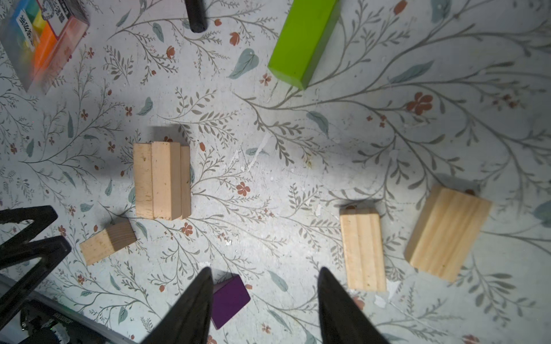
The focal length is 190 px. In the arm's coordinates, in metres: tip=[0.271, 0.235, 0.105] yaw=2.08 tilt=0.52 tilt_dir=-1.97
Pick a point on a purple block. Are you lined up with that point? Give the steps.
Purple block: pixel (230, 296)
Where the gripper would land: (297, 217)
Offset right in the picture ≈ -0.067 m
Offset up in the picture ≈ -0.084 m
Picture right, in the arm's axes = (cos(yaw), sin(yaw)) = (cos(2.08), sin(2.08)) = (-0.487, 0.873)
Picture up, in the arm's axes = (-sin(yaw), cos(yaw)) = (-0.873, -0.487)
Move = offset right × picture right + offset up × picture up = -0.067 × (-0.487, 0.873) + (-0.084) × (-0.873, -0.487) = (0.106, -0.018) m
Goal = tip + move = (0.271, 0.235) + (0.106, -0.018) = (0.377, 0.217) m
Distance to move = √(0.106² + (-0.018)²) = 0.108 m
Lined up (within 0.02 m)? 0.108 ≥ 0.02, so no
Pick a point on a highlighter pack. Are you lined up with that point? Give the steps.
Highlighter pack: pixel (44, 26)
Where the gripper would land: (297, 217)
Offset right in the picture ≈ -0.319 m
Offset up in the picture ≈ 0.210 m
Picture right, in the arm's axes = (cos(yaw), sin(yaw)) = (cos(2.08), sin(2.08)) = (-0.487, 0.873)
Picture up, in the arm's axes = (-sin(yaw), cos(yaw)) = (-0.873, -0.487)
Move = offset right × picture right + offset up × picture up = -0.319 × (-0.487, 0.873) + 0.210 × (-0.873, -0.487) = (-0.028, -0.381) m
Goal = tip + move = (0.271, 0.235) + (-0.028, -0.381) = (0.243, -0.146) m
Distance to move = √((-0.028)² + (-0.381)²) = 0.382 m
Lined up (within 0.02 m)? 0.382 ≥ 0.02, so no
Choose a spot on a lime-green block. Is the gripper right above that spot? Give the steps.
Lime-green block: pixel (312, 17)
Where the gripper would land: (297, 217)
Offset right in the picture ≈ 0.017 m
Offset up in the picture ≈ 0.147 m
Picture right, in the arm's axes = (cos(yaw), sin(yaw)) = (cos(2.08), sin(2.08)) = (-0.487, 0.873)
Picture up, in the arm's axes = (-sin(yaw), cos(yaw)) = (-0.873, -0.487)
Move = offset right × picture right + offset up × picture up = 0.017 × (-0.487, 0.873) + 0.147 × (-0.873, -0.487) = (-0.137, -0.057) m
Goal = tip + move = (0.271, 0.235) + (-0.137, -0.057) = (0.134, 0.178) m
Distance to move = √((-0.137)² + (-0.057)²) = 0.148 m
Lined up (within 0.02 m)? 0.148 ≥ 0.02, so no
